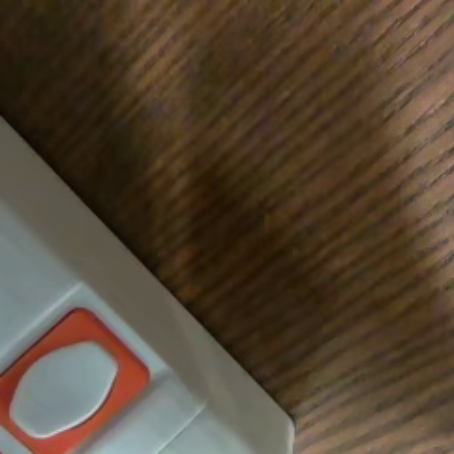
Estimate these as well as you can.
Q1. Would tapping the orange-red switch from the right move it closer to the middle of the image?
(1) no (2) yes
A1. (1)

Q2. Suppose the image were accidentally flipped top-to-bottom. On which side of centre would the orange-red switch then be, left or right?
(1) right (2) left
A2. (2)

